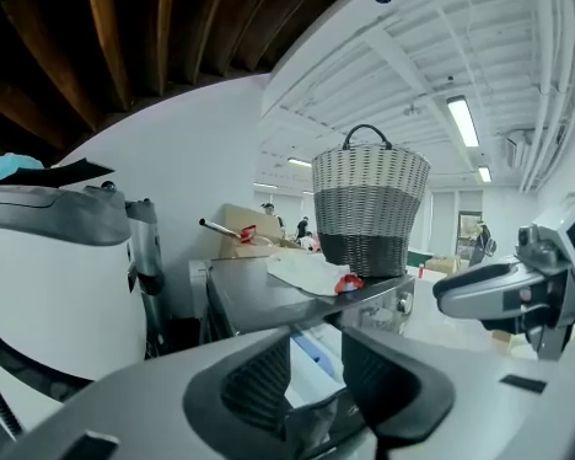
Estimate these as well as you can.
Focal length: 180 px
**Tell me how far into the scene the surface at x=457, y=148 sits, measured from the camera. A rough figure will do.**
208 centimeters, roughly.

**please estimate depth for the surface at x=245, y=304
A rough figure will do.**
Approximately 36 centimeters.

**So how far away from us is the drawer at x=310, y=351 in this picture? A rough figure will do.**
29 centimeters, roughly.

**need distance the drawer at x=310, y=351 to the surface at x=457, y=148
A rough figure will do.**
I'd say 355 centimeters.

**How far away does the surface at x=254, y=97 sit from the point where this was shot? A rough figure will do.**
165 centimeters, roughly.

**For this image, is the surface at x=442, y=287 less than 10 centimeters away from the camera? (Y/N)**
N

